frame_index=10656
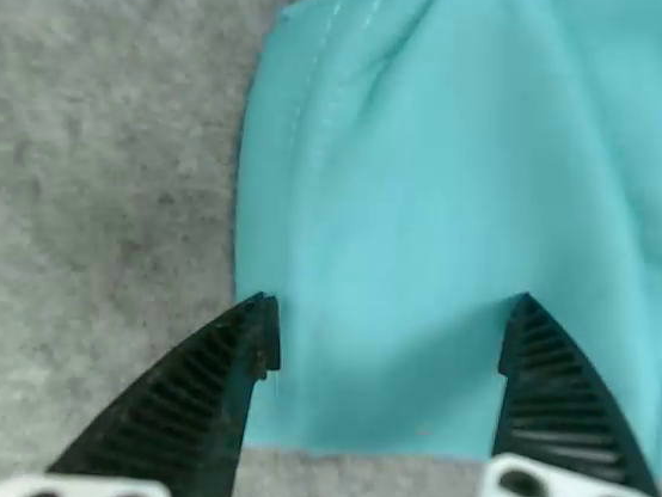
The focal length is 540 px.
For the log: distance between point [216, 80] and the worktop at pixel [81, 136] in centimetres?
3.1

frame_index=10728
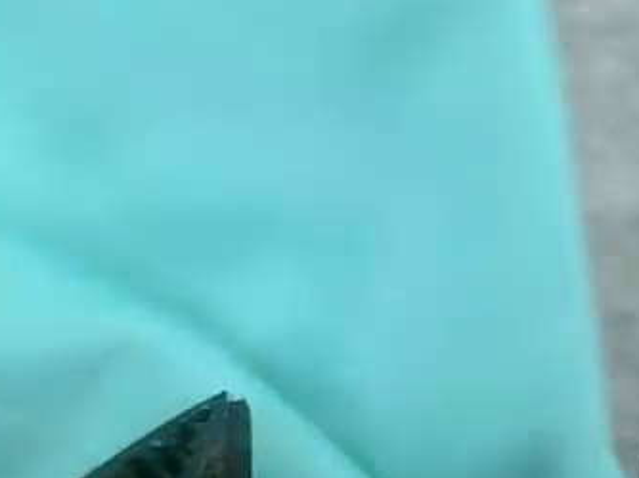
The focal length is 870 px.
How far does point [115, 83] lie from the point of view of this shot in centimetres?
14.0

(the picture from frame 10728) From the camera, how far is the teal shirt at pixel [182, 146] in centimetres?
14.3

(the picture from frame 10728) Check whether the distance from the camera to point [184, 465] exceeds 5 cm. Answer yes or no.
yes

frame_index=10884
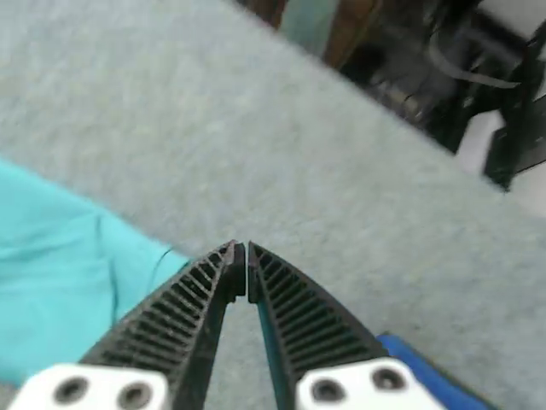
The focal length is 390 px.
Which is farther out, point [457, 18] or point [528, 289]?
point [457, 18]

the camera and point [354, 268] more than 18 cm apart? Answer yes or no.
yes

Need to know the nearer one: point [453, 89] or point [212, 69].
point [212, 69]

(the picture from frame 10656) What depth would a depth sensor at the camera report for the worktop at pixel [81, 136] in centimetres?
11.0

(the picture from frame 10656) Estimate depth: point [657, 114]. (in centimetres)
10.9

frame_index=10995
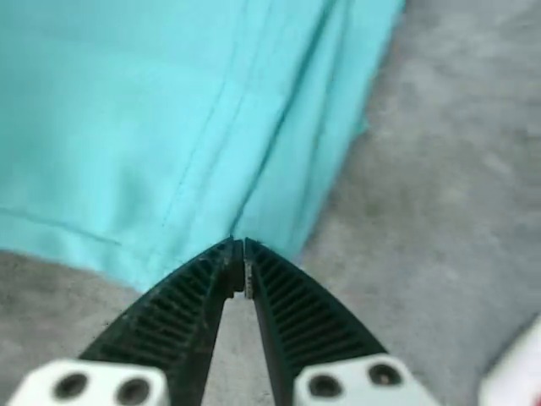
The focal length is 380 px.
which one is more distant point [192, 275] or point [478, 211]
point [478, 211]

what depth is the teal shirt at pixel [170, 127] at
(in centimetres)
13.1

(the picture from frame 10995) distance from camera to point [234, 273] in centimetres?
12.1

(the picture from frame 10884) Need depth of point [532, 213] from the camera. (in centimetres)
37.1

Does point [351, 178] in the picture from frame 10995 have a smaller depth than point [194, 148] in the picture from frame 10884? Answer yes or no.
yes

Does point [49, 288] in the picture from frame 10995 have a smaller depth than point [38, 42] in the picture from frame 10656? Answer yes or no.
no

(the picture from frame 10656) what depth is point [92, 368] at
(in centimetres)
14.1

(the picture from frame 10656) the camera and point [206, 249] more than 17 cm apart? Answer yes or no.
no

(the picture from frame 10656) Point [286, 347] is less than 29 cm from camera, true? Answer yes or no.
yes

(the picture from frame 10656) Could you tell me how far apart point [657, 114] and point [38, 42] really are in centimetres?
12.1

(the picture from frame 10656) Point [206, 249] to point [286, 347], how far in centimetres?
3.1

